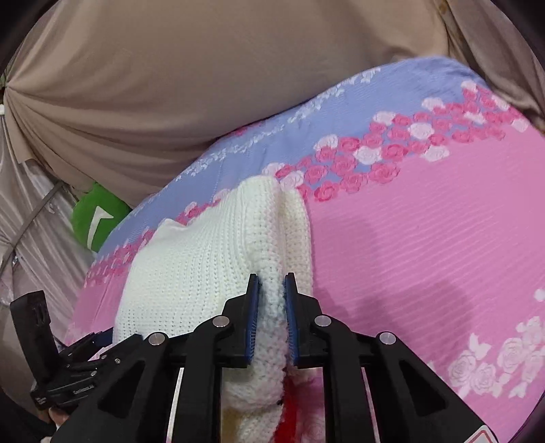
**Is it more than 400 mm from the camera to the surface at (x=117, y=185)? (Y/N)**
Y

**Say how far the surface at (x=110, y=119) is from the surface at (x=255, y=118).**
440 mm

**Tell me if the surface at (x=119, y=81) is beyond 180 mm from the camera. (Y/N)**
Y

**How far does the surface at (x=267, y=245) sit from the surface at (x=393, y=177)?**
152 mm

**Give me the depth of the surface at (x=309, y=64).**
333 mm

